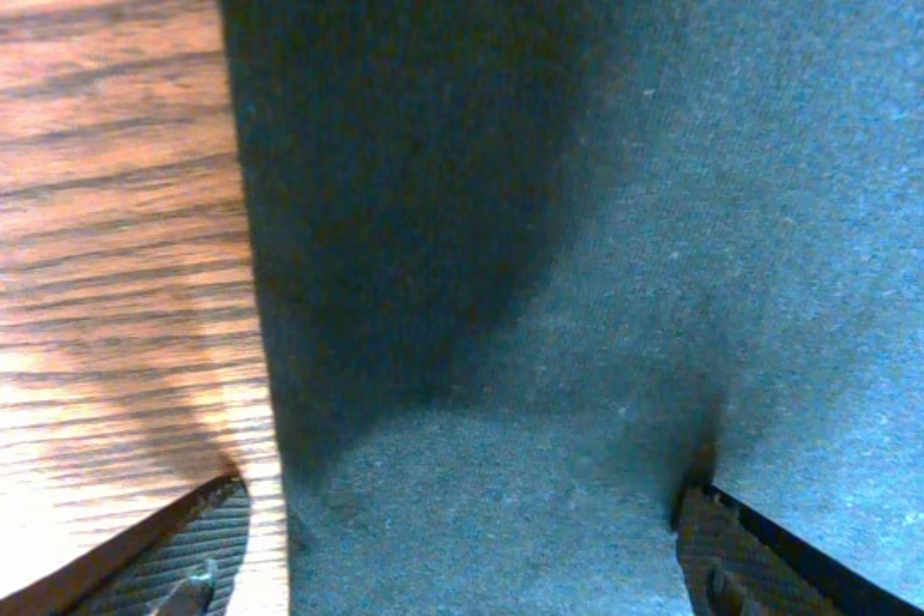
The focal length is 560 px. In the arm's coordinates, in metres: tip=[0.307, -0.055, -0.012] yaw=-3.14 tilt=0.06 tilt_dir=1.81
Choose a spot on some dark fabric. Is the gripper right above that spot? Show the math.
Dark fabric: pixel (625, 211)
Spot straight below the gripper: (460, 506)
Gap right in the picture ≈ 0.020 m
Gap up in the picture ≈ 0.054 m
Picture right, in the arm's axes = (cos(yaw), sin(yaw)) = (cos(-3.14), sin(-3.14)) = (-1.000, -0.002)
Picture up, in the arm's axes = (-sin(yaw), cos(yaw)) = (0.002, -1.000)
Move = gap right × picture right + gap up × picture up = 0.020 × (-1.000, -0.002) + 0.054 × (0.002, -1.000) = (-0.020, -0.054) m
Target = tip + move = (0.307, -0.055) + (-0.020, -0.054) = (0.287, -0.109) m
Distance to move = √((-0.020)² + (-0.054)²) = 0.058 m
Lined up (within 0.02 m)? 0.058 ≥ 0.02, so no
